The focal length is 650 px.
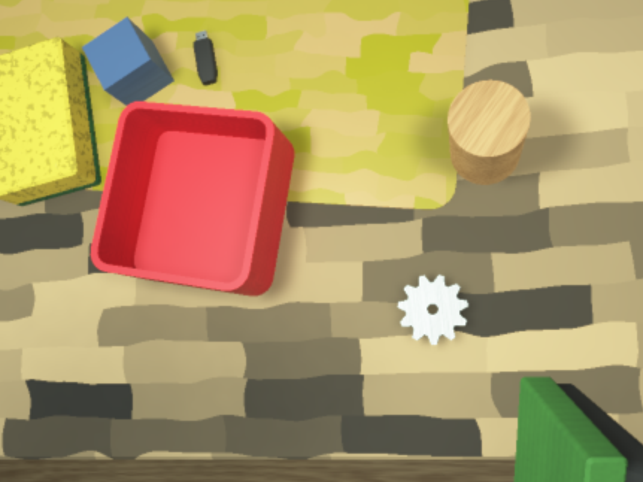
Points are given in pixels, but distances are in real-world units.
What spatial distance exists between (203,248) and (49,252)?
0.11m

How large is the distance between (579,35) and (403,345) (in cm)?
20.8

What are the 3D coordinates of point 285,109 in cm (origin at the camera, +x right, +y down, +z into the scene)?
(-2.3, -8.3, 40.8)

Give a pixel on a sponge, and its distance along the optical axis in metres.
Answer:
(38,123), 0.409 metres

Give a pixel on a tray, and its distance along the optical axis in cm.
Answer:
(194, 197), 40.9 cm

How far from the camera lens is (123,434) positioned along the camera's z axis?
400 millimetres

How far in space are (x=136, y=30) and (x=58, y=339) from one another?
0.667 ft

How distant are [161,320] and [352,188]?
5.68 inches

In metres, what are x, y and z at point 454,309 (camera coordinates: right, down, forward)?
(0.073, 0.038, 0.360)

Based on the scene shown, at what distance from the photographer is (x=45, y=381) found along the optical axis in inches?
16.39

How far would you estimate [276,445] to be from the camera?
379 millimetres

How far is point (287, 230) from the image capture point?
0.40 meters

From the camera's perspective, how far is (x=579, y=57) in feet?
1.23

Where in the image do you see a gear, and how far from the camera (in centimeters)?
(421, 309), 36.3 centimeters

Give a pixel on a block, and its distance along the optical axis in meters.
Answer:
(127, 63), 0.397 meters

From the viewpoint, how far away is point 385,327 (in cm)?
37.5

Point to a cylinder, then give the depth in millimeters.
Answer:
(487, 130), 319 millimeters

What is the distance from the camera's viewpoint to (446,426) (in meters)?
0.36

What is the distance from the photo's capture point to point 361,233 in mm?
387

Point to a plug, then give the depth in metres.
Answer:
(205, 58), 0.417 metres
